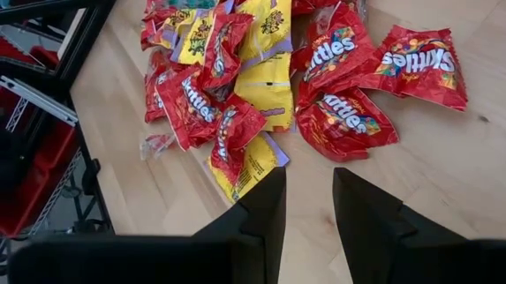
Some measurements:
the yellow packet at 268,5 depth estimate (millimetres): 266
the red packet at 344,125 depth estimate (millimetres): 215
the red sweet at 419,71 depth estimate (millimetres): 191
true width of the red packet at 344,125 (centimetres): 6.0
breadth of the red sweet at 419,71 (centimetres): 6.1
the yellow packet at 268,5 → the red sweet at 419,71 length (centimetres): 15.0
